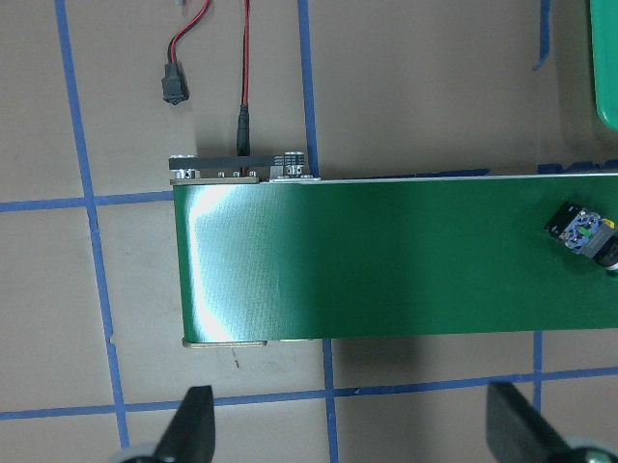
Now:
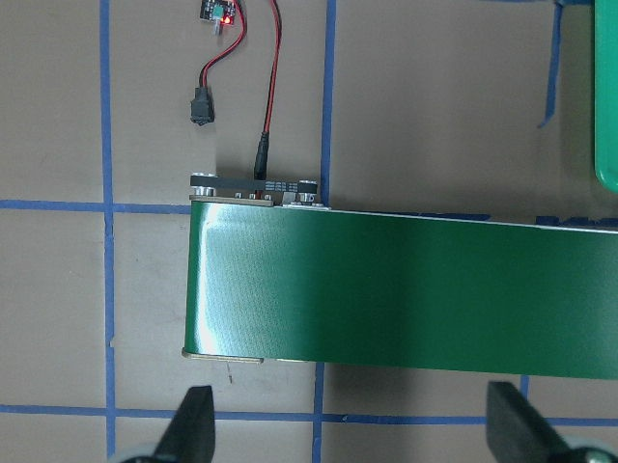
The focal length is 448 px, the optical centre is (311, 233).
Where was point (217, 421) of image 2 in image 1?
[227, 408]
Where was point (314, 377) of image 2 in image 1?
[322, 353]
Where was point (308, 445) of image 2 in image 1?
[323, 421]
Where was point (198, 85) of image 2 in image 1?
[167, 61]
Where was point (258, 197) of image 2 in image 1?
[243, 174]
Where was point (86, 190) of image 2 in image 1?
[64, 185]
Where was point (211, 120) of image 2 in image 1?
[186, 97]
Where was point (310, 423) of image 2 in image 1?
[323, 400]
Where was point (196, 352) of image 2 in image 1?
[197, 341]
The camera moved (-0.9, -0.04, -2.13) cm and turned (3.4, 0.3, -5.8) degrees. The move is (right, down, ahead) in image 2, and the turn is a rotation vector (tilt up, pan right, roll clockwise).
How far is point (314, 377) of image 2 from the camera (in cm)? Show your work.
In image 1: (322, 353)
Lens distortion: small
With the camera's turn undone = (322, 353) rotated by (-3.4, -0.3, 5.8) degrees = (306, 382)
Disparity in x = 306 − 314 = -8 px, too small to triangulate
Depth ≈ 51.7 cm
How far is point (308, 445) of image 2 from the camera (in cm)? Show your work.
In image 1: (323, 421)
Lens distortion: small
With the camera's turn undone = (323, 421) rotated by (-3.4, -0.3, 5.8) degrees = (300, 453)
Disparity in x = 300 − 308 = -8 px, too small to triangulate
Depth ≈ 52.6 cm
